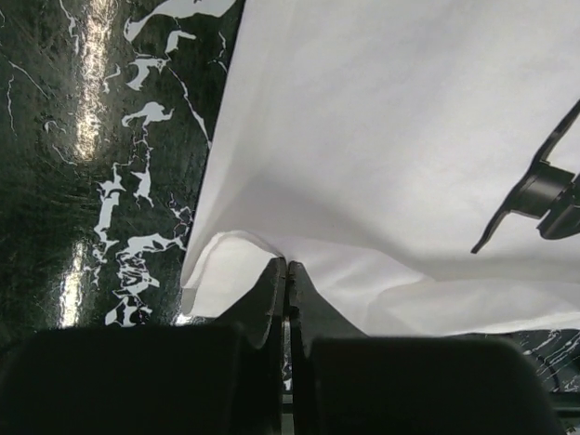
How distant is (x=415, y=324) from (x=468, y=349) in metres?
0.279

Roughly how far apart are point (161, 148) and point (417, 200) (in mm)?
156

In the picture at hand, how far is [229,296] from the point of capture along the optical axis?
24.5cm

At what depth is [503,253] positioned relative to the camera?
0.282 m

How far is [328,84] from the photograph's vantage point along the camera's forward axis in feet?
0.576

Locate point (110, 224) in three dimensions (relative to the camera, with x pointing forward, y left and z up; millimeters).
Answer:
(196, 98, -4)

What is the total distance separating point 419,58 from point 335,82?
4.4 cm

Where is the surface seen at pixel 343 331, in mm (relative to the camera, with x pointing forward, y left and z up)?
(84, -13, -27)

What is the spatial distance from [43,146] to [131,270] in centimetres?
8.5

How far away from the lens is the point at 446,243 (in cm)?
26.1

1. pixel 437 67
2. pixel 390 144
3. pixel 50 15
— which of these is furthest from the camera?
pixel 390 144

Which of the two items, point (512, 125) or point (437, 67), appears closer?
point (437, 67)

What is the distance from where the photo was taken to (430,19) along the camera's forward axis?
0.551ft

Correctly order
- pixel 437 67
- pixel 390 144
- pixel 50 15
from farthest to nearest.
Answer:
pixel 390 144
pixel 437 67
pixel 50 15

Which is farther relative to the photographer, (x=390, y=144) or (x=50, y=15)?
(x=390, y=144)

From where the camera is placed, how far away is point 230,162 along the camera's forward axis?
0.189m

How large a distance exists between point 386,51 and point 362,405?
0.578 feet

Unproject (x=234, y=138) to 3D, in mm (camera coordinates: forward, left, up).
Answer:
(182, 28, 39)

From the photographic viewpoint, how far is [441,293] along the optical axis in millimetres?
287

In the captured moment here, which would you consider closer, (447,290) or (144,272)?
(144,272)

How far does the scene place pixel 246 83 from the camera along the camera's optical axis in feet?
0.551

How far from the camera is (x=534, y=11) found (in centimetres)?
17.7

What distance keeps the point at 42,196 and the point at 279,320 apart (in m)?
0.155
